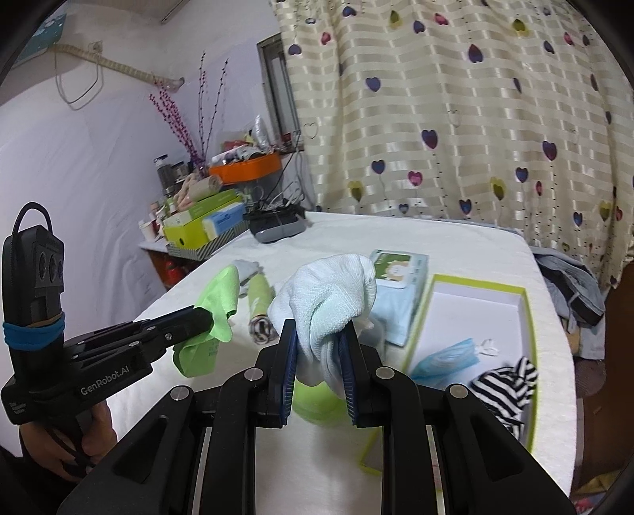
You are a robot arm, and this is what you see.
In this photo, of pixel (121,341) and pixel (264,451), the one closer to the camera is pixel (121,341).
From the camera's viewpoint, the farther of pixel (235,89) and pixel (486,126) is pixel (235,89).
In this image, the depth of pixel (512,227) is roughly 23 inches.
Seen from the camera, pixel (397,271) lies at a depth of 12 inches.
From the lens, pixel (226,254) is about 24 inches away.
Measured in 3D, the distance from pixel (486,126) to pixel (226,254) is 33 inches.
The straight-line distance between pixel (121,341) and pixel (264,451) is 7 inches.
